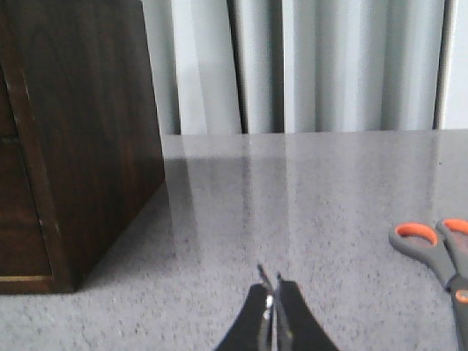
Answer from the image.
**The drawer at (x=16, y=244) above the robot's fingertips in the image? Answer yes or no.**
Yes.

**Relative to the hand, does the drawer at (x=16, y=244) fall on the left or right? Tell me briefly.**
Looks like left.

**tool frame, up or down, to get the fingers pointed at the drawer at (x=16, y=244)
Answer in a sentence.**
To aim directly at the drawer at (x=16, y=244), the end effector must shift, in its own frame, down.

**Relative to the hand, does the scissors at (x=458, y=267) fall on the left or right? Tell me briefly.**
Looks like right.

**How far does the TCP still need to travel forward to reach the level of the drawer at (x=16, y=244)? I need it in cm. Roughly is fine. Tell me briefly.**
17 centimetres more.

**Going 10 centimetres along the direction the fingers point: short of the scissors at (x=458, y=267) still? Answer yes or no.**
yes

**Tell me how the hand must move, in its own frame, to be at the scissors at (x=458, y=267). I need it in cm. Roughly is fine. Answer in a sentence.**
You'd move 13 centimetres right, 9 centimetres down and 17 centimetres forward.

